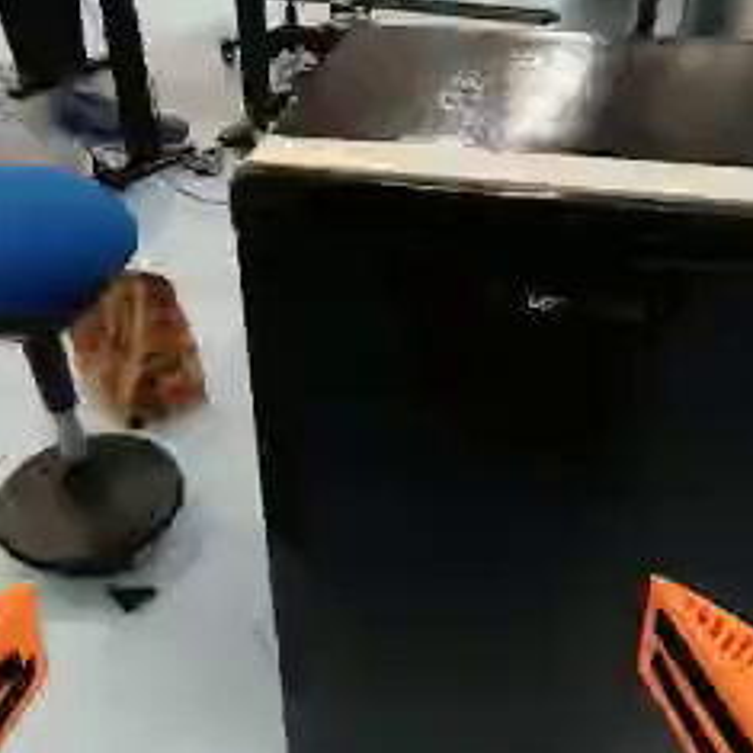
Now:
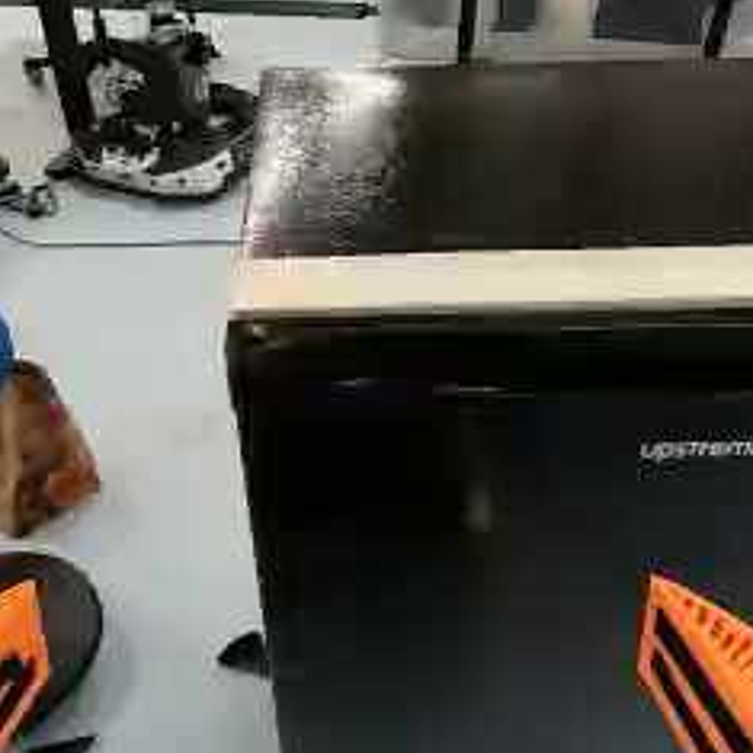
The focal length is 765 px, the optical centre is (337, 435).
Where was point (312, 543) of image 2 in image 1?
[296, 354]
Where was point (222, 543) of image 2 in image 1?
hidden
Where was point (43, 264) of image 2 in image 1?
[201, 216]
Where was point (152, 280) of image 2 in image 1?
hidden
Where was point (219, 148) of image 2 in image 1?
hidden
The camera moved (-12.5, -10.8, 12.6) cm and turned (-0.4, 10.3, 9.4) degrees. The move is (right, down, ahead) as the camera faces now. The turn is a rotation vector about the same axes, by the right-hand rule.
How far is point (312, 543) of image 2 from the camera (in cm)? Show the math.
Same point in image 1: (296, 354)
Lens distortion: small
Corrected for the turn = (296, 354) rotated by (0.4, -10.3, -9.4) degrees = (142, 366)
Shift in y = 366 - 543 = -177 px
Pixels from centre = 366 - 435 = -69 px
Depth = (focal length · move down - pixels from centre · move ahead) / shift = (765 · (-10.8) - (-69) · 12.6) / (-177) = (-8262 - (-869.4)) / (-177) = -7392.6 / (-177) = 41.8 cm
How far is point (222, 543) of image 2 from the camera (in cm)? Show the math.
Same point in image 1: hidden, so can't triangulate
Depth by eye ≈ 128.1 cm
